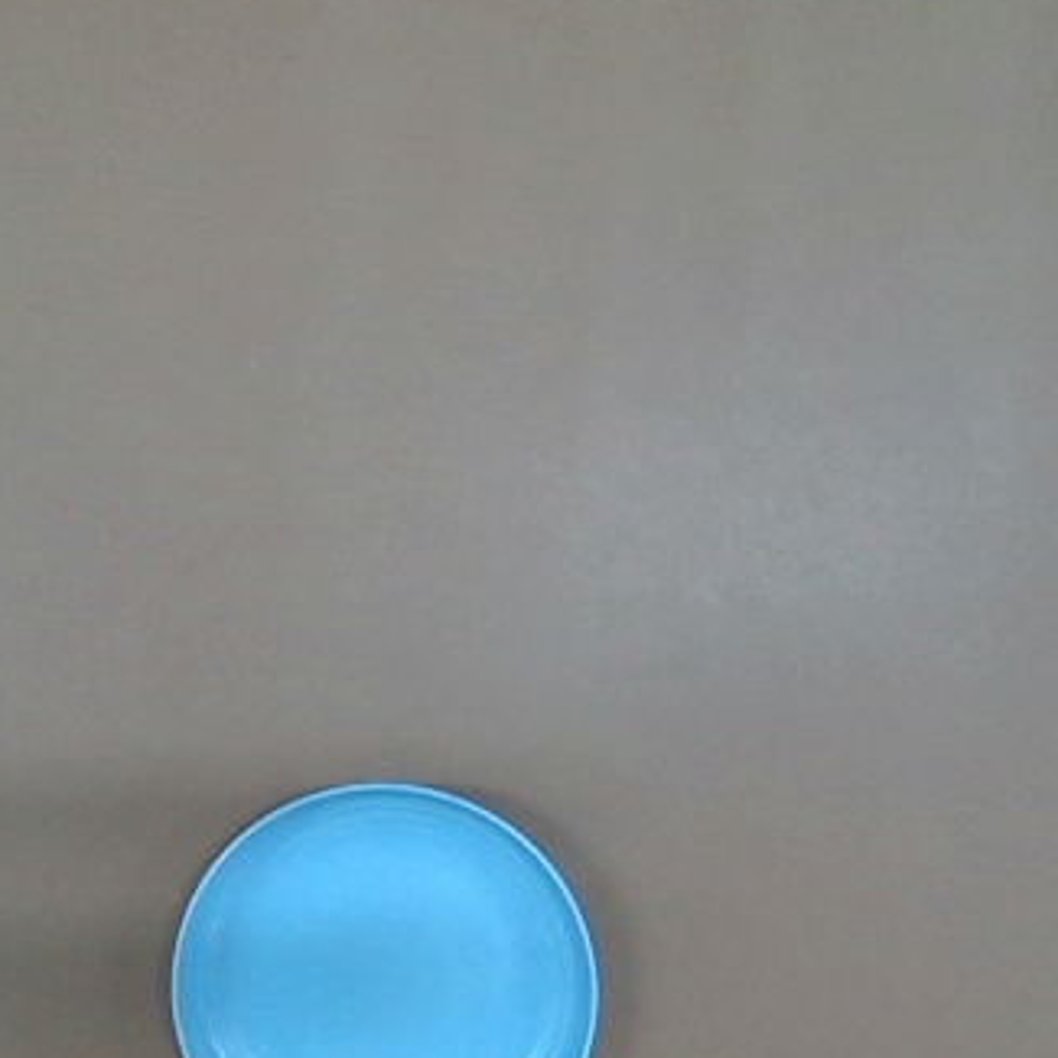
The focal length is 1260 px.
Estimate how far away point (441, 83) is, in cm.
57.7
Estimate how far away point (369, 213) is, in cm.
58.2
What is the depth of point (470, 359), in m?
0.58
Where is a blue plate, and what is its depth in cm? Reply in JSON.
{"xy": [382, 988], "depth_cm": 60.0}
